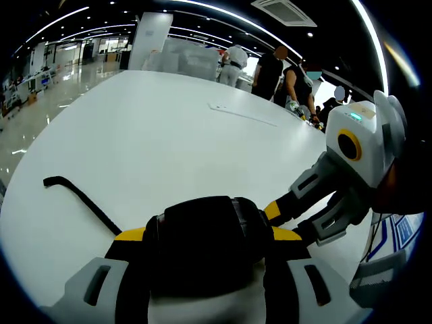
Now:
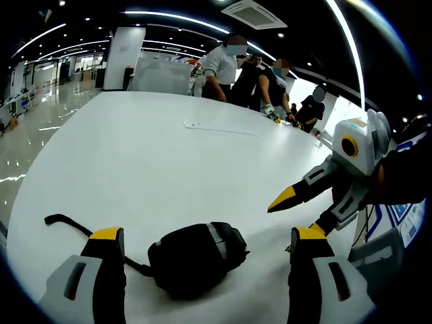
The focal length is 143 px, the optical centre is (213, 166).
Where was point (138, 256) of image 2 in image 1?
hidden
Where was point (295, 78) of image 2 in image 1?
[322, 81]
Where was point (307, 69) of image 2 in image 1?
[334, 73]
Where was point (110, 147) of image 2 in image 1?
[128, 117]
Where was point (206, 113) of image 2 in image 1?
[231, 99]
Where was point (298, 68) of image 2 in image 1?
[325, 71]
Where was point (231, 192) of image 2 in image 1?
[251, 178]
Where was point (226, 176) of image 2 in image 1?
[248, 161]
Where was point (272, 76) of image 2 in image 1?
[300, 73]
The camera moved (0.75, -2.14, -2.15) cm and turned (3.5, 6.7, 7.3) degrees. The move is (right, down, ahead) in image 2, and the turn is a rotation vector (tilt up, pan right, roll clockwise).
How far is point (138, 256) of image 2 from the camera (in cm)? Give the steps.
Match in image 1: hidden, so can't triangulate
Depth ≈ 12.6 cm
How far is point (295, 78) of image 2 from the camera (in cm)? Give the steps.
Match in image 1: (322, 81)
Lens distortion: too large to triangulate
Depth ≈ 441.7 cm
